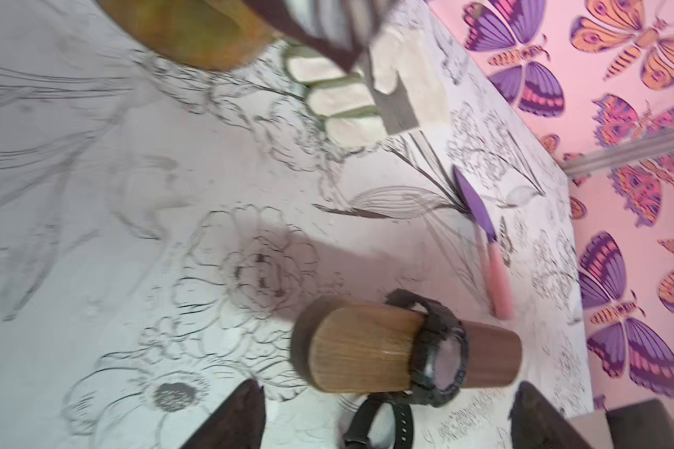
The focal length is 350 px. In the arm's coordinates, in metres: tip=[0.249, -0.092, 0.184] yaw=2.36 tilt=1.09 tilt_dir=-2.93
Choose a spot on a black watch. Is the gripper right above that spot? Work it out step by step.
Black watch: at (439, 356)
Going straight down, the gripper lands at: (172, 370)
Gap right in the image ≈ 0.132 m
Gap up in the image ≈ 0.006 m
Image right, in the arm's axes = (cos(yaw), sin(yaw)) = (cos(2.36), sin(2.36)) = (-0.710, 0.704)
Image up, in the arm's axes = (-sin(yaw), cos(yaw)) = (-0.704, -0.710)
Move = gap right × image right + gap up × image up = 0.132 × (-0.710, 0.704) + 0.006 × (-0.704, -0.710) = (-0.098, 0.089) m
Goal = tip + move = (0.249, -0.092) + (-0.098, 0.089) = (0.151, -0.003) m
Distance to move = √((-0.098)² + 0.089²) = 0.132 m
Lined up (within 0.02 m)? 0.132 ≥ 0.02, so no
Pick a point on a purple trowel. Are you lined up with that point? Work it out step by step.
Purple trowel: at (499, 284)
Going straight down, the gripper lands at: (172, 370)
Gap right in the image ≈ 0.382 m
Gap up in the image ≈ 0.086 m
Image right, in the arm's axes = (cos(yaw), sin(yaw)) = (cos(2.36), sin(2.36)) = (-0.710, 0.704)
Image up, in the arm's axes = (-sin(yaw), cos(yaw)) = (-0.704, -0.710)
Move = gap right × image right + gap up × image up = 0.382 × (-0.710, 0.704) + 0.086 × (-0.704, -0.710) = (-0.332, 0.208) m
Goal = tip + move = (0.249, -0.092) + (-0.332, 0.208) = (-0.083, 0.116) m
Distance to move = √((-0.332)² + 0.208²) = 0.392 m
Lined up (within 0.02 m)? 0.392 ≥ 0.02, so no
